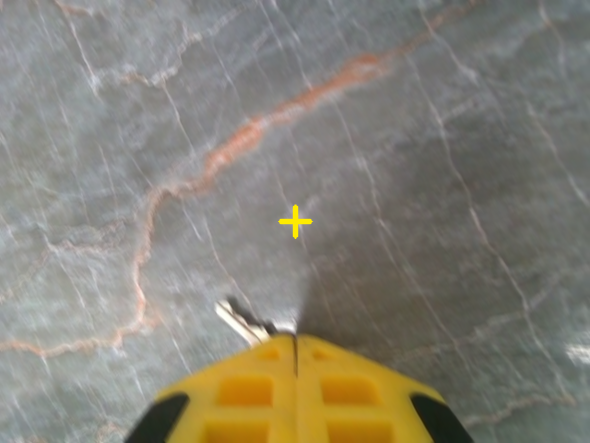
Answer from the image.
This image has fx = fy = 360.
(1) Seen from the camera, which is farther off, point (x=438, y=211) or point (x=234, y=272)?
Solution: Point (x=234, y=272)
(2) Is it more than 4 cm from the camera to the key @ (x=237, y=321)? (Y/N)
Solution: Y
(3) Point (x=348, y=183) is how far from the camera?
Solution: Roughly 8.6 cm
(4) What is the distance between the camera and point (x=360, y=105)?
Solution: Roughly 8.3 cm
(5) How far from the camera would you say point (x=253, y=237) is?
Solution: Roughly 9.8 cm
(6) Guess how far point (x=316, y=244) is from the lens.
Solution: Roughly 9.1 cm
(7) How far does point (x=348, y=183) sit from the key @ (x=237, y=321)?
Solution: Roughly 5.1 cm
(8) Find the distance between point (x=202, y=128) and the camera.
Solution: Roughly 9.9 cm
